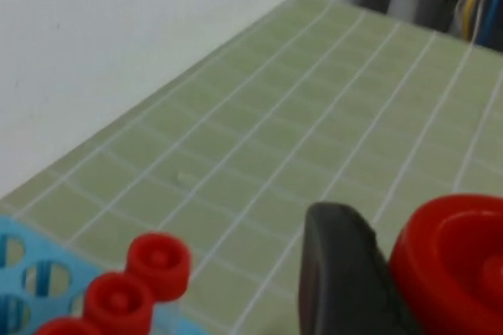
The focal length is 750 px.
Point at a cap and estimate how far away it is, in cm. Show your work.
Location: (118, 302)
Opposite edges: (83, 307), (151, 314)
Size in pixels = sqrt((151 - 83)^2 + (314 - 307)^2) = 68 px
Real size: about 2.7 cm
Distance = focal length * real size / size in pixels = 750 * 2.7 / 68 = 29.8 cm
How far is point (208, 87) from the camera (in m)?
0.677
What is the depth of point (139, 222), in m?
0.497
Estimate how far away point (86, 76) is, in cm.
54.4
